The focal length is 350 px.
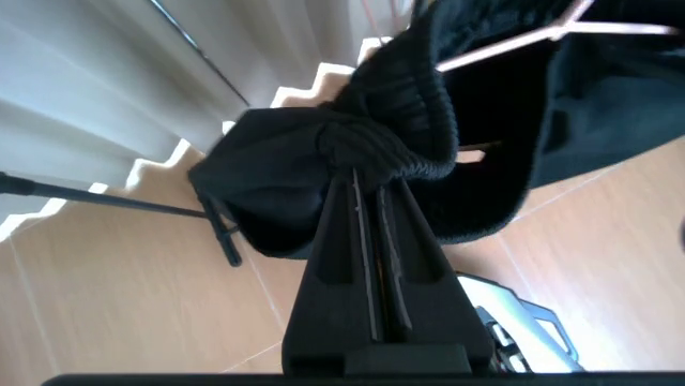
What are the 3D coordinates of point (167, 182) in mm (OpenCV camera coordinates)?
(-662, -45, 1337)

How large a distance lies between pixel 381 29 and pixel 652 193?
3.557 feet

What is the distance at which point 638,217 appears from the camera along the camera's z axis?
3.848 ft

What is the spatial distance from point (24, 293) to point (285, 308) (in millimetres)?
1013

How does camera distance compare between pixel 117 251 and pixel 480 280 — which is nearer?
pixel 480 280

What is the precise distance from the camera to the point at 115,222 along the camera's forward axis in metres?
1.330

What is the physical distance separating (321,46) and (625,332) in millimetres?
1347

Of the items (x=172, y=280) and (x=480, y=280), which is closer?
(x=480, y=280)

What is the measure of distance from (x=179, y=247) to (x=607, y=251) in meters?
1.515

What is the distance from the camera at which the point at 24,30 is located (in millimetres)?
618

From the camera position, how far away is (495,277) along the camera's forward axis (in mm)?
1194

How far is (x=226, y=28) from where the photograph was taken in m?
0.808

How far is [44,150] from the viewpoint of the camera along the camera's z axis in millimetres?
972

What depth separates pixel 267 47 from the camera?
943 millimetres

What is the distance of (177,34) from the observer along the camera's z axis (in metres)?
0.762

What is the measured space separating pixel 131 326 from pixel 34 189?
2.995 feet

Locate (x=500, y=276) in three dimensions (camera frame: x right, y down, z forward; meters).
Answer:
(0.555, 0.281, 1.192)

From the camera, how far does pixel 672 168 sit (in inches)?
46.55

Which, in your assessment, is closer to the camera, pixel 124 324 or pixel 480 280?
pixel 480 280

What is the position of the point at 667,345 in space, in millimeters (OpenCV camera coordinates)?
(1056, 486, 1108)

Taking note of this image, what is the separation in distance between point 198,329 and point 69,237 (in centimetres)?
63.1
